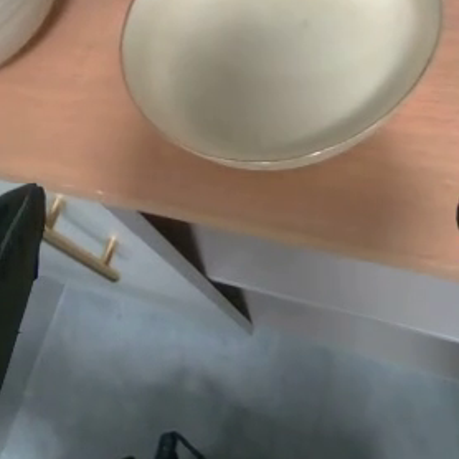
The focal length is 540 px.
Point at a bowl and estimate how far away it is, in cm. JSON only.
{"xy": [281, 27], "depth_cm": 29.4}
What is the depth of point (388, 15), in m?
0.267
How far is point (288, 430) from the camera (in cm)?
92.0
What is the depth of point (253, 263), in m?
0.621
